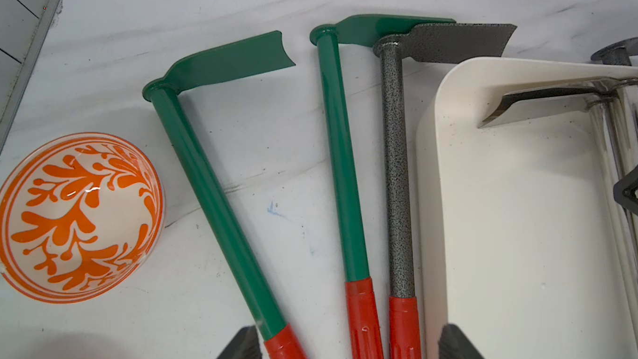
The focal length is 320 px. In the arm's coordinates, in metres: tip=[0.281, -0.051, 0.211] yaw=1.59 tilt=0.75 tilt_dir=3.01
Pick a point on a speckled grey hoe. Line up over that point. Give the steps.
Speckled grey hoe: at (398, 169)
Going straight down, the gripper lands at: (305, 281)
Offset right in the picture ≈ 0.083 m
Offset up in the picture ≈ 0.093 m
Picture right, in the arm's axes = (cos(yaw), sin(yaw)) = (cos(1.59), sin(1.59)) = (-0.019, 1.000)
Picture up, in the arm's axes = (-sin(yaw), cos(yaw)) = (-1.000, -0.019)
Move = offset right * picture right + offset up * picture up = 0.083 * (-0.019, 1.000) + 0.093 * (-1.000, -0.019) = (-0.095, 0.081) m
New position = tip + move = (0.281, -0.051) + (-0.095, 0.081) = (0.186, 0.030) m
Distance to move = sqrt((-0.095)^2 + 0.081^2) = 0.125 m
Lined up before moving (within 0.02 m)? 0.125 >= 0.02, so no
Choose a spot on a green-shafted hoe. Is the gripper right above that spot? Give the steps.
Green-shafted hoe: at (211, 194)
Going straight down, the gripper lands at: (305, 281)
Offset right in the picture ≈ -0.082 m
Offset up in the picture ≈ 0.069 m
Picture right, in the arm's axes = (cos(yaw), sin(yaw)) = (cos(1.59), sin(1.59)) = (-0.019, 1.000)
Picture up, in the arm's axes = (-sin(yaw), cos(yaw)) = (-1.000, -0.019)
Move = offset right * picture right + offset up * picture up = -0.082 * (-0.019, 1.000) + 0.069 * (-1.000, -0.019) = (-0.067, -0.083) m
New position = tip + move = (0.281, -0.051) + (-0.067, -0.083) = (0.214, -0.134) m
Distance to move = sqrt((-0.067)^2 + (-0.083)^2) = 0.107 m
Lined up (within 0.02 m)? 0.107 >= 0.02, so no
